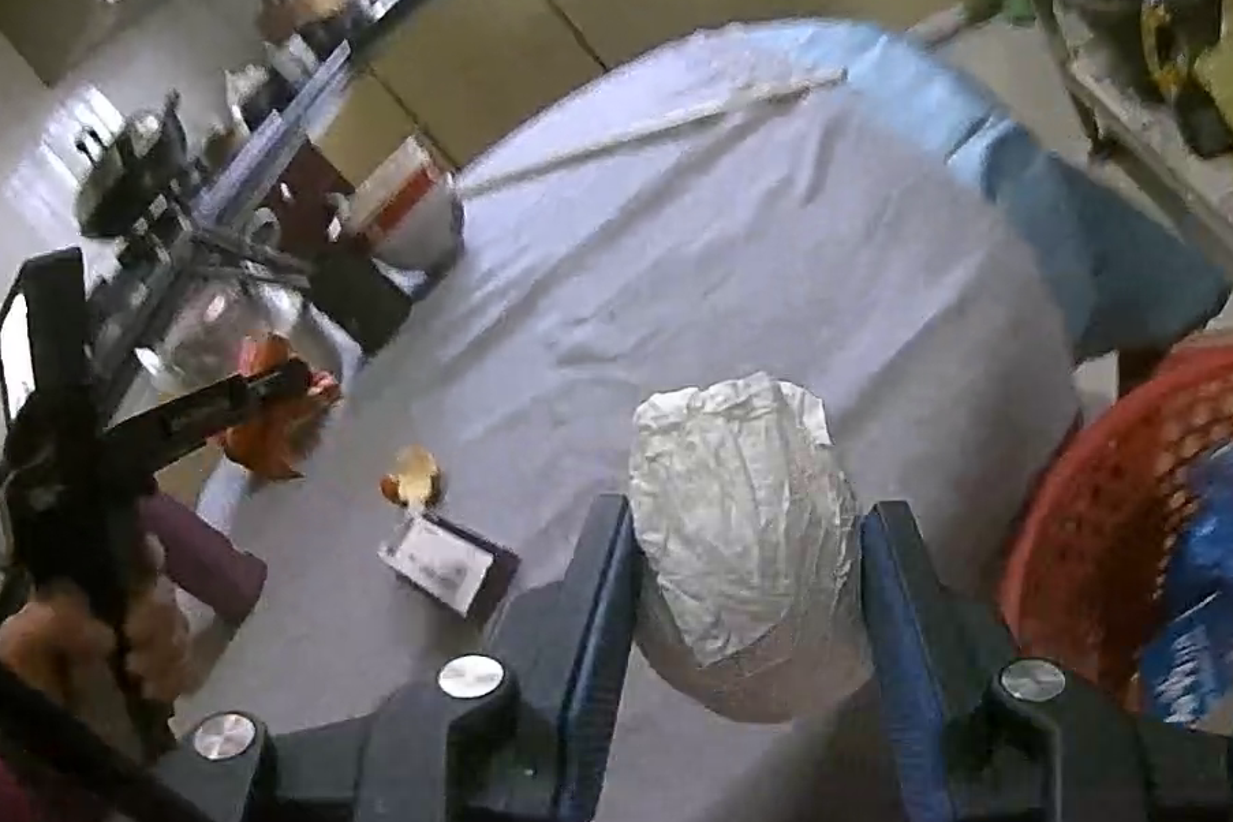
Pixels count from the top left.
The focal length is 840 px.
With equal real widths, which would appear wider in the image: the orange peel at (414, 470) or the crumpled white paper ball at (744, 545)? The crumpled white paper ball
Which way would you flick the orange peel at (414, 470), right or left from the camera's view, to shrink its gap to the crumpled white paper ball at (744, 545)? Right
Switching sharp focus from the orange peel at (414, 470) to the crumpled white paper ball at (744, 545), should the focus distance move nearer or farther? Nearer
Would denying that the crumpled white paper ball at (744, 545) is to the right of the orange peel at (414, 470) be a mistake? Yes
